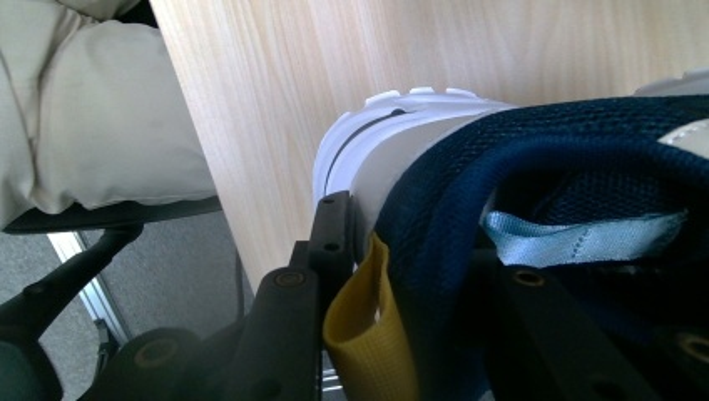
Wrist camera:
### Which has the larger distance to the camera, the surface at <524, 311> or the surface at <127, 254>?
the surface at <127, 254>

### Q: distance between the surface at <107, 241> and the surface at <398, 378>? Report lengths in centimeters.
61.1 centimetres

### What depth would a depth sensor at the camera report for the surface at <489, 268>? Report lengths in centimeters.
7.7 centimetres

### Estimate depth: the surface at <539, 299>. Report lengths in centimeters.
6.5 centimetres

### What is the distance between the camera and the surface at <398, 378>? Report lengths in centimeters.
6.5 centimetres

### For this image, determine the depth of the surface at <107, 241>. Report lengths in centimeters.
54.4 centimetres

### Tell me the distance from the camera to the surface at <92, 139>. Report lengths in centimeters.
36.2 centimetres

